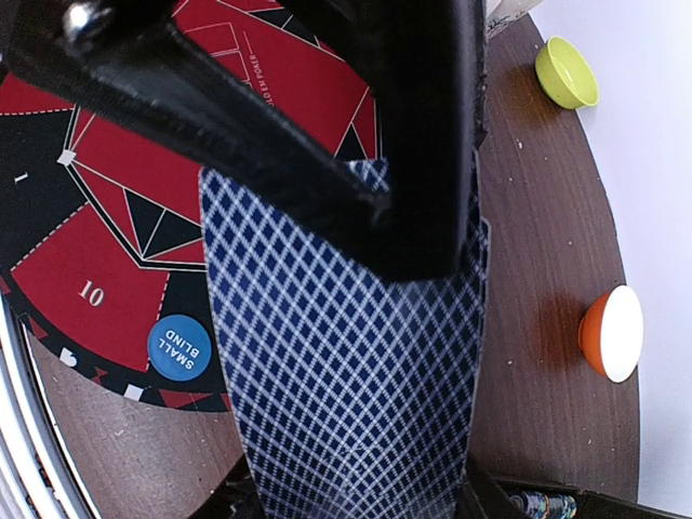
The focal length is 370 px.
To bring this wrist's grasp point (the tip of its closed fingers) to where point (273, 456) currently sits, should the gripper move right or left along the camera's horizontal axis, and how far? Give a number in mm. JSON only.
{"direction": "left", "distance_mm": 18}

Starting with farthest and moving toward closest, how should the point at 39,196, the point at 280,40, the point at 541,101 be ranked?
the point at 541,101 > the point at 280,40 > the point at 39,196

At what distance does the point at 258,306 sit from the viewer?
65 mm

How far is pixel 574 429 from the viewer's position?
37.9 cm

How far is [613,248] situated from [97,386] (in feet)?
2.068

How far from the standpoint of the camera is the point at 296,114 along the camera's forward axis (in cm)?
29.7

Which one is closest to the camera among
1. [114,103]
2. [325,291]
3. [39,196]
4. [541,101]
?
[114,103]

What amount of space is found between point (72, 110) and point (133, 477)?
0.299 m

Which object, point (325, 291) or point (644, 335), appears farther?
point (644, 335)

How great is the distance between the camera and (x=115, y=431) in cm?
21.6

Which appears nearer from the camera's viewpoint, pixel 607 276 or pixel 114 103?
pixel 114 103

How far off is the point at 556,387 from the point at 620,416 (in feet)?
0.649

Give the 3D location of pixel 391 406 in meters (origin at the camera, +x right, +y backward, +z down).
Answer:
(0.008, -0.070, 0.030)

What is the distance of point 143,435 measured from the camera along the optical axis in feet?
0.734

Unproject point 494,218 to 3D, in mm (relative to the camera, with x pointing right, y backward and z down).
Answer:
(149, -362, -39)

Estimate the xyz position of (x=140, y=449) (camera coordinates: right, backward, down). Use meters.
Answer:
(-0.160, -0.221, 0.147)

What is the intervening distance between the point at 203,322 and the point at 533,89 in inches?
19.11

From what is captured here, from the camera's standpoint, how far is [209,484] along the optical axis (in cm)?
23.5

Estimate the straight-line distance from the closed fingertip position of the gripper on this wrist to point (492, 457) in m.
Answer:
0.320

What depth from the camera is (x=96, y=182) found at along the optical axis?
23.2 centimetres

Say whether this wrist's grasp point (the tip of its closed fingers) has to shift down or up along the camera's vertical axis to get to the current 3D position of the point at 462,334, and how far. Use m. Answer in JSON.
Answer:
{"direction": "up", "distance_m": 0.040}

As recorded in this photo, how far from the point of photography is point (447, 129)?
43 millimetres

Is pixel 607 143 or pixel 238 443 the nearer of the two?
pixel 238 443

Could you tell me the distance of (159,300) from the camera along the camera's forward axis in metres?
0.242

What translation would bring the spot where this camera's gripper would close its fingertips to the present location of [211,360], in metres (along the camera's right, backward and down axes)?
(-0.104, -0.156, 0.021)

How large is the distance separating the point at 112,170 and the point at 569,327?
1.635 feet

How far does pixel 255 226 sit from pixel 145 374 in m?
0.233
